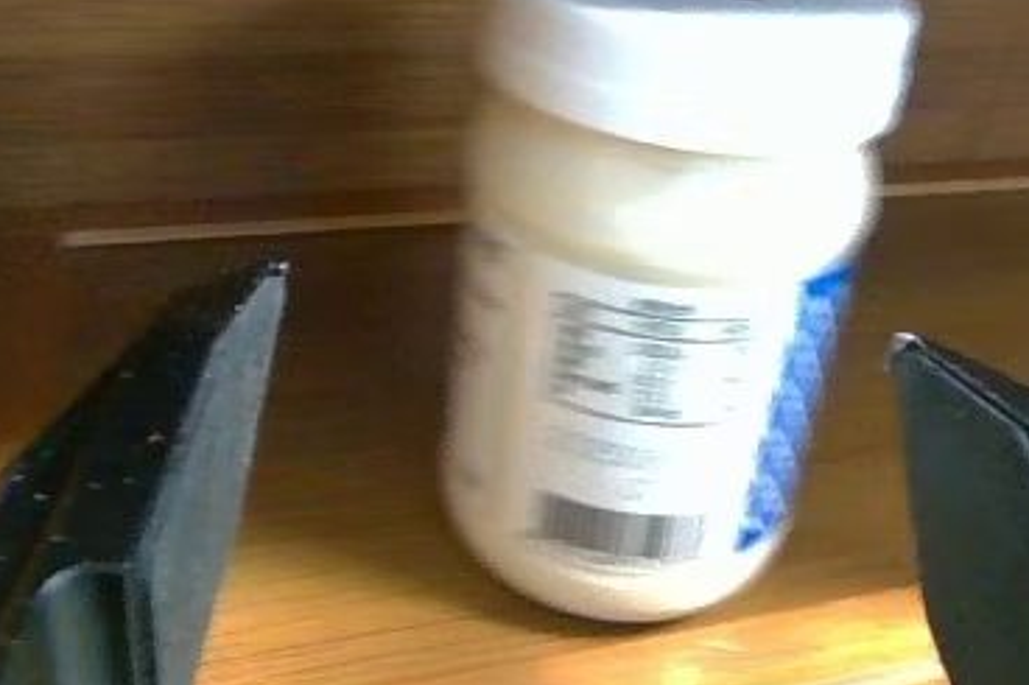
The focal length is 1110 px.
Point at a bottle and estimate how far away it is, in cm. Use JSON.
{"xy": [675, 272], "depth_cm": 14.1}
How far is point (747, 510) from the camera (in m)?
0.165
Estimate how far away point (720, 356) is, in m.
0.148
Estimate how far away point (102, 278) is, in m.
0.243
